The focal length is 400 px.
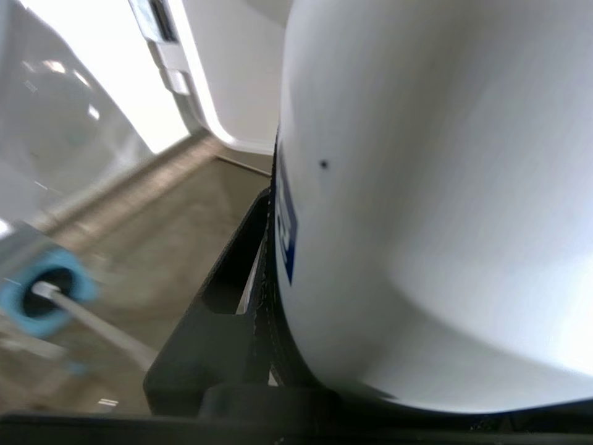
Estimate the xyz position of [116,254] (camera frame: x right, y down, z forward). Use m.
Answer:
(-0.354, 0.062, 0.819)

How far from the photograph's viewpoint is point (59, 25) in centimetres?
26.9

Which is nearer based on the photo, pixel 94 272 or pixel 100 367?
pixel 100 367

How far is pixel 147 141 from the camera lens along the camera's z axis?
34.8 centimetres

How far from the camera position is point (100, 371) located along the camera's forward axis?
0.58 meters

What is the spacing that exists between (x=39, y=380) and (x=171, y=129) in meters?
0.44

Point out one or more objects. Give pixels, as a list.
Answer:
- blue-grey holder (44, 296)
- toilet brush (91, 324)

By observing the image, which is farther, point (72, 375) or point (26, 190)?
point (72, 375)

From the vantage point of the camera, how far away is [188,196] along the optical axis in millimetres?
910

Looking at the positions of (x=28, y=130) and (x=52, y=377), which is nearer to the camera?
(x=28, y=130)

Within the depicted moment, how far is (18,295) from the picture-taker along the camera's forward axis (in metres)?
0.57

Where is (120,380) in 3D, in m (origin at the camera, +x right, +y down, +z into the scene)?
(-0.241, 0.216, 0.566)

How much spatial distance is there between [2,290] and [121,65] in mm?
419

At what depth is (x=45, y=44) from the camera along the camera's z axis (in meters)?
0.27

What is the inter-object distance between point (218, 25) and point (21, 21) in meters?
0.12

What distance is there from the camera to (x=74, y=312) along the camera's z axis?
64.0 centimetres

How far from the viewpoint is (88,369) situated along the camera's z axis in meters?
0.58

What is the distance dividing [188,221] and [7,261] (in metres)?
0.37
